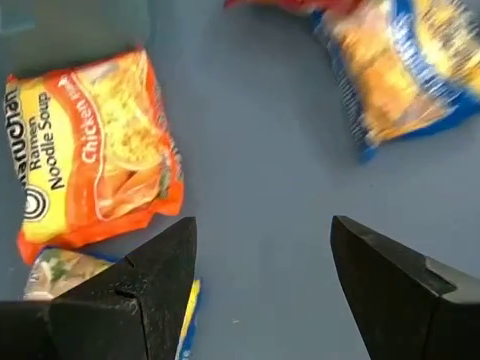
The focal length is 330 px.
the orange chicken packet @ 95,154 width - 0.104 m
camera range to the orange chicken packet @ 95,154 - 0.216 m
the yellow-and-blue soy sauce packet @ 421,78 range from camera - 0.215 m
